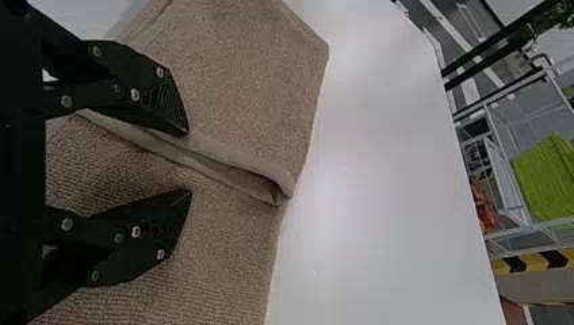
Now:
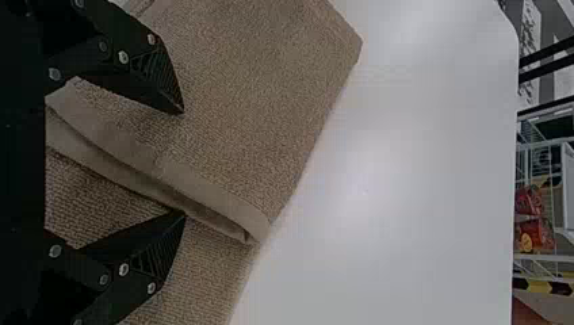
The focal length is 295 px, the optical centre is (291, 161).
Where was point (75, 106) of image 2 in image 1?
hidden
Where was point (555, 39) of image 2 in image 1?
[454, 59]
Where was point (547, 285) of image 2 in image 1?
[505, 264]
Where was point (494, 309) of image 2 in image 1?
[474, 252]
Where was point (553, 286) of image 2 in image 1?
[510, 265]
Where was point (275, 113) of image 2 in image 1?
[269, 93]
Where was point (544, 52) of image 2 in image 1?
[450, 68]
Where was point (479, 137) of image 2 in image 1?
[426, 117]
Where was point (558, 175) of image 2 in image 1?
[489, 167]
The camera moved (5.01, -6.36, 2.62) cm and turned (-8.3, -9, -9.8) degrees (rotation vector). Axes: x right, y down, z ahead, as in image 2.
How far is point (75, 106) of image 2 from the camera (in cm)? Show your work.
Same point in image 1: hidden, so can't triangulate
Estimated depth ≈ 17.4 cm
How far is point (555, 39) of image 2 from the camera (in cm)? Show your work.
Same point in image 1: (454, 59)
Lens distortion: small
Without the rotation = (454, 59) rotated by (8.3, 9, 9.8) degrees = (556, 33)
Shift in y = 33 - 39 = -6 px, too small to triangulate
Estimated depth ≈ 366.7 cm
